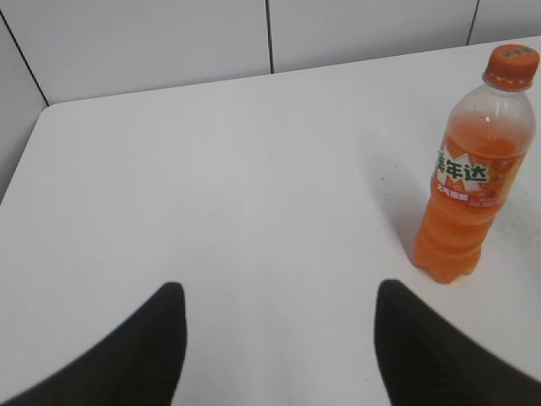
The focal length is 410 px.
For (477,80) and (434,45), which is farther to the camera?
(434,45)

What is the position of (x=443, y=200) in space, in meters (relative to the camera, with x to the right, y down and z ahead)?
(0.149, 0.010, 0.361)

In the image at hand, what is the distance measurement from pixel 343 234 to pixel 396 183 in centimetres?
11.0

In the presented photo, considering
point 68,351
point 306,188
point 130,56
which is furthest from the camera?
point 130,56

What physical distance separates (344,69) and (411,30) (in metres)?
0.144

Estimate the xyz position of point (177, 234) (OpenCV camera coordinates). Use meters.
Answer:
(-0.110, 0.054, 0.490)

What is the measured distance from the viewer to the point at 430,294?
412 mm

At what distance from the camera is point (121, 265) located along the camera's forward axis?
465 mm

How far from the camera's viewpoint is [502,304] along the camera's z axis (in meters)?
0.399

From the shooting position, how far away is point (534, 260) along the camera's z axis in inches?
16.92

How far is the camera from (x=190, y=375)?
370 mm

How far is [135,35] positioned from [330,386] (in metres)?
0.590

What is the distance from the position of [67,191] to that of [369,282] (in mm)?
408

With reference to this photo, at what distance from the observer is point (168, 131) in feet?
2.110

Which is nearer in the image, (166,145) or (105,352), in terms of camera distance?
(105,352)

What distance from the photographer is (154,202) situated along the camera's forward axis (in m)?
0.533

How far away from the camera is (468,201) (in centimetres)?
34.2

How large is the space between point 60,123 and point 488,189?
0.632 meters

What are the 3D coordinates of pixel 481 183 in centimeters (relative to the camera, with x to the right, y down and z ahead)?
(16.3, -0.5, 32.5)

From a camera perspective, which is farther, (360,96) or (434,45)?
(434,45)

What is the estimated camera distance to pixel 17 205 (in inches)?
21.57

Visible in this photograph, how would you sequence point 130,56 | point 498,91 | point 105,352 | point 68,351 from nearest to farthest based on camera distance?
1. point 105,352
2. point 498,91
3. point 68,351
4. point 130,56

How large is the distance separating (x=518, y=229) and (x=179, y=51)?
565 mm
